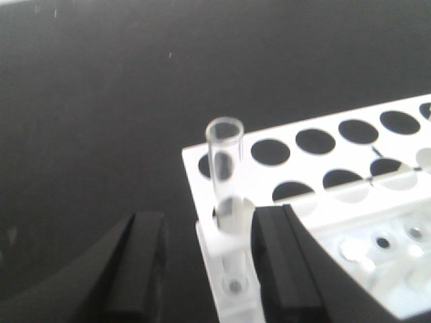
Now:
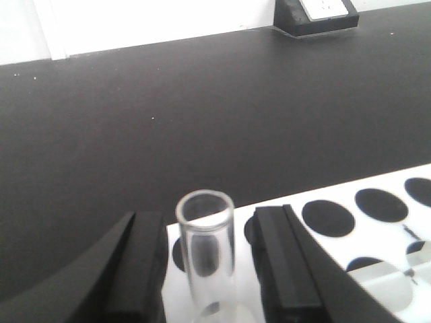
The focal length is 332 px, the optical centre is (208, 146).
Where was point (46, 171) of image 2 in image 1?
[80, 105]
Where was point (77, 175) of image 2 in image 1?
[107, 108]
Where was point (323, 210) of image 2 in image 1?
[311, 136]
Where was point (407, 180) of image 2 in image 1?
[383, 112]
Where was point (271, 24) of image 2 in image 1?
out of view
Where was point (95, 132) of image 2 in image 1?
[119, 69]
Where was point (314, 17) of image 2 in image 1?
out of view
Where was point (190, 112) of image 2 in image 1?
[204, 48]
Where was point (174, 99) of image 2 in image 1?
[189, 36]
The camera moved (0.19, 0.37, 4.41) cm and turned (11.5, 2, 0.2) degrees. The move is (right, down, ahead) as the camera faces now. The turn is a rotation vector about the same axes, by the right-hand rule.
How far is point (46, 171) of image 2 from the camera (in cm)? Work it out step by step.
Same point in image 1: (80, 105)
Lens distortion: small
Without the rotation = (80, 105) rotated by (-11.5, -2, -0.2) degrees = (67, 172)
Parallax in x = 67 − 46 = 21 px
Pixels from centre = 67 − 208 = -141 px
Depth = (focal length × move right − pixels from centre × move ahead) ÷ parallax = (332 × 0.19 − (-141) × 4.41) ÷ 21 = (63.08 − (-621.81)) ÷ 21 = 684.89 ÷ 21 = 32.6 cm
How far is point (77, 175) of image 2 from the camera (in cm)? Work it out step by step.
Same point in image 1: (107, 108)
Lens distortion: small
Without the rotation = (107, 108) rotated by (-11.5, -2, -0.2) degrees = (94, 175)
Parallax in x = 94 − 77 = 17 px
Pixels from centre = 94 − 208 = -114 px
Depth = (focal length × move right − pixels from centre × move ahead) ÷ parallax = (332 × 0.19 − (-114) × 4.41) ÷ 17 = (63.08 − (-502.74)) ÷ 17 = 565.82 ÷ 17 = 33.3 cm
